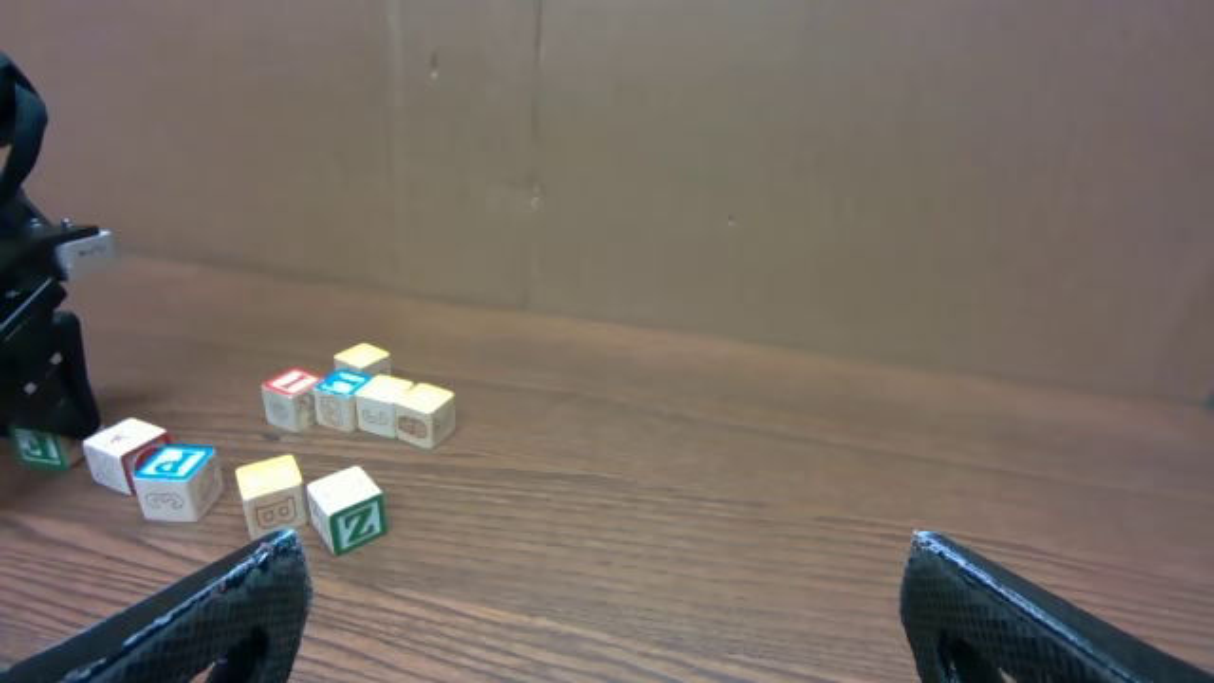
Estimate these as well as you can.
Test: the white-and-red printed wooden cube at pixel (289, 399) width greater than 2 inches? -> No.
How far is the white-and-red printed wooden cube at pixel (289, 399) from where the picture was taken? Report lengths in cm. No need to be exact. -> Its depth is about 41 centimetres.
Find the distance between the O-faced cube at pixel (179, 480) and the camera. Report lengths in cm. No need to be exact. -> Roughly 33 centimetres from the viewpoint.
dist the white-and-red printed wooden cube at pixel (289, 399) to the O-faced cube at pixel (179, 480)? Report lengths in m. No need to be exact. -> I get 0.09 metres.
